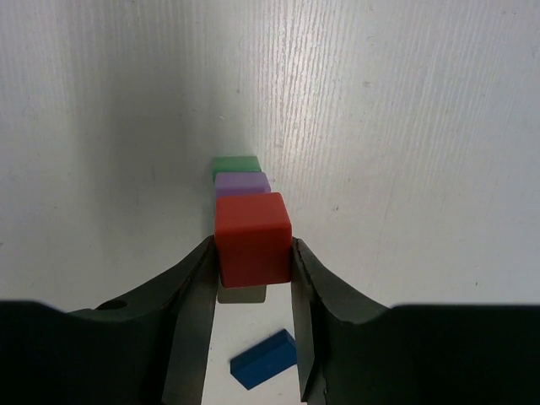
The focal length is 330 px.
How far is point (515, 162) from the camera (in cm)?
25.2
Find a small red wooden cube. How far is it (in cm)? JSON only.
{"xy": [253, 234], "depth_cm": 12.8}
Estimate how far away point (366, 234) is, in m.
0.26
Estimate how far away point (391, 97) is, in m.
0.22
